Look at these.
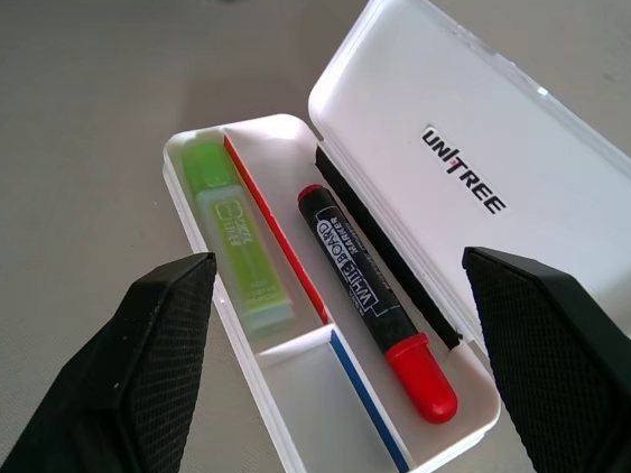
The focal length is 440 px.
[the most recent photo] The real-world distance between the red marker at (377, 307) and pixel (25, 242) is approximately 6.8 in.
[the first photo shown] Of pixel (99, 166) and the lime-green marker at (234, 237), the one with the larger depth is pixel (99, 166).
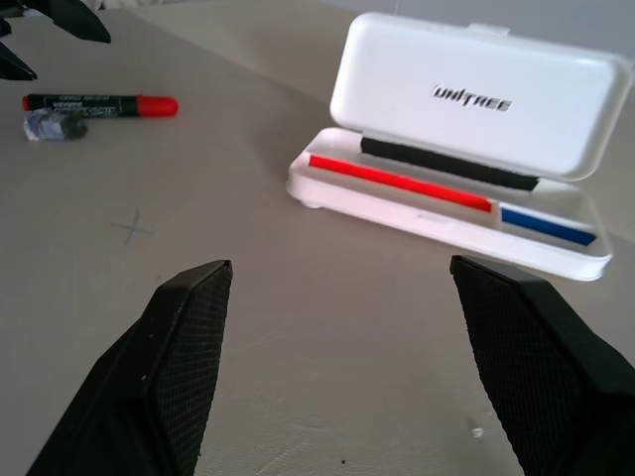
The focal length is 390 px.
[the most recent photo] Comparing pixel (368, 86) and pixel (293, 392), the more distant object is pixel (368, 86).
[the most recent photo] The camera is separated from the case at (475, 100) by 10.1 in.
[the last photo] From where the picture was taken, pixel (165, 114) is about 14.2 in away.
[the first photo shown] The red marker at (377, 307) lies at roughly 7.6 in from the camera.
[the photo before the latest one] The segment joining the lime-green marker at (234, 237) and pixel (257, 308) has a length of 1.5 in.
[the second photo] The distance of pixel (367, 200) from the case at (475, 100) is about 4.0 in.
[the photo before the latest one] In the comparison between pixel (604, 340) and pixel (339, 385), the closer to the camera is pixel (604, 340).
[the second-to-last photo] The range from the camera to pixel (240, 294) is 7.5 in.
